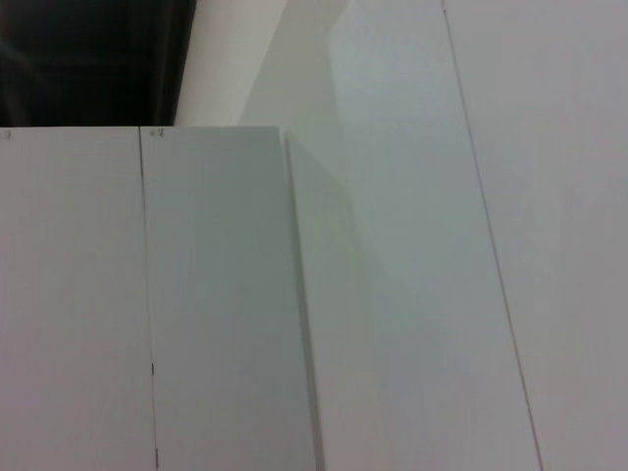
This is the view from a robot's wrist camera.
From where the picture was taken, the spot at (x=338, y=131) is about 1.10 m away.
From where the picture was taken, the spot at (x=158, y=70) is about 3.18 m away.
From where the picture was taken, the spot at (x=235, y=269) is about 1.39 m away.
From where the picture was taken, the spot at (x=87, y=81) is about 3.80 m away.
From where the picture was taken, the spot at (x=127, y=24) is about 3.37 m away.
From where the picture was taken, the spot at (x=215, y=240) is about 1.39 m away.
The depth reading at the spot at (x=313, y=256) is 1.29 m.
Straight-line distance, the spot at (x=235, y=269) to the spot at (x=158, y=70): 2.14 m.
